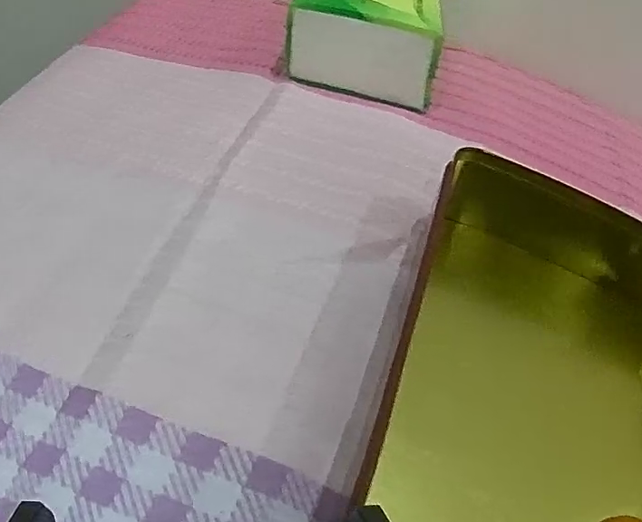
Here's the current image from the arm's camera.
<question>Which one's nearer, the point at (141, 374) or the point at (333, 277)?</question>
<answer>the point at (141, 374)</answer>
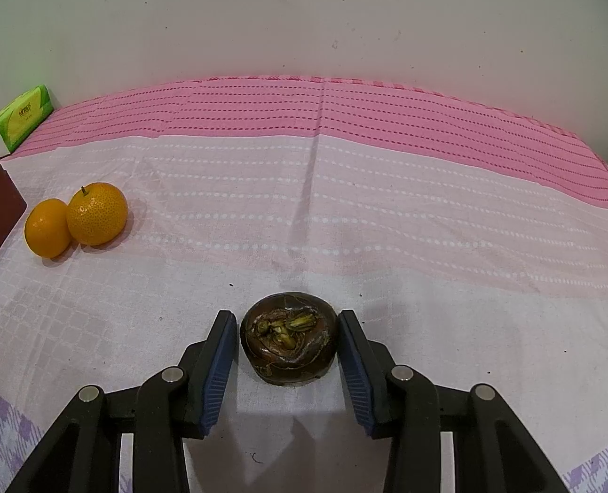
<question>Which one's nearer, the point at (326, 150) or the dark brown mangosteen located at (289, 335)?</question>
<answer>the dark brown mangosteen located at (289, 335)</answer>
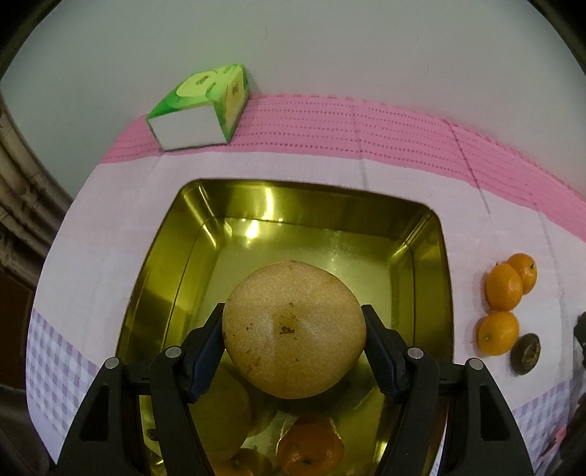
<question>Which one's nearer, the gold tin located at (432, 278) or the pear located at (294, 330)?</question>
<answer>the pear</answer>
